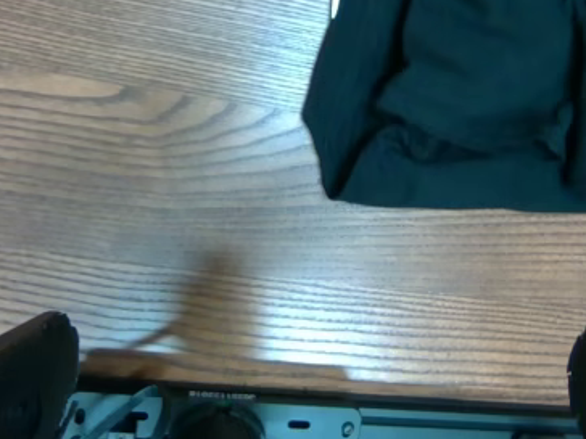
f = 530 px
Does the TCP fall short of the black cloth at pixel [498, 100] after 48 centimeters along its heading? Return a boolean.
False
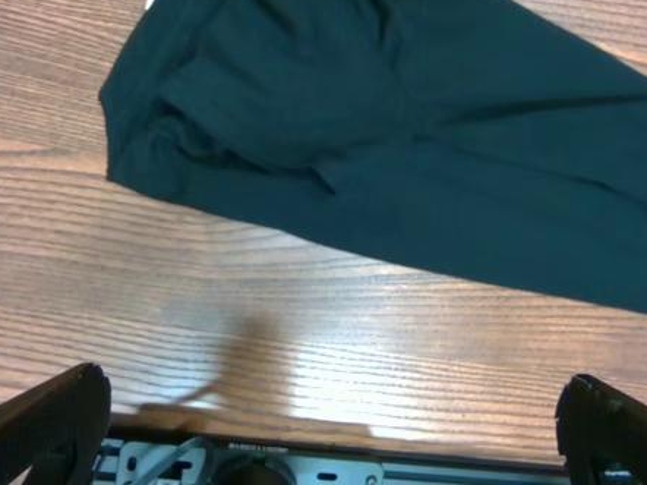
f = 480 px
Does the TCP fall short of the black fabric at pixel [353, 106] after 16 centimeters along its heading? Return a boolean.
True
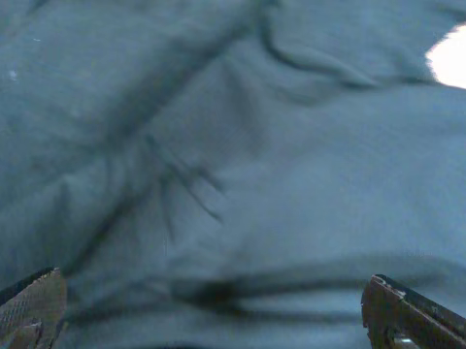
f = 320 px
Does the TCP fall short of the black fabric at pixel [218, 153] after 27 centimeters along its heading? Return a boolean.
False
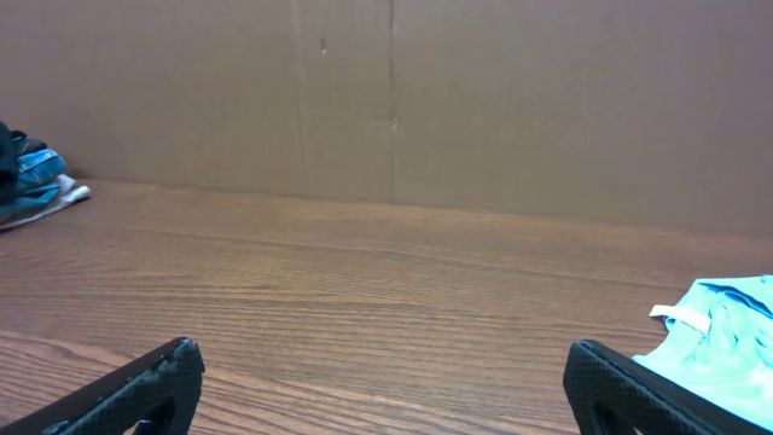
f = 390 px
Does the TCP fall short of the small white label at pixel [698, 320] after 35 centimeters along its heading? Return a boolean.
False
